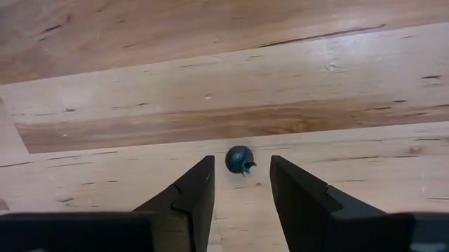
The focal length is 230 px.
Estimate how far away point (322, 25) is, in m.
0.097
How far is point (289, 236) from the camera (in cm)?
8.4
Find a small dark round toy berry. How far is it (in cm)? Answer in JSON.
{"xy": [239, 160], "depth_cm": 11.7}
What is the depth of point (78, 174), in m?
0.144
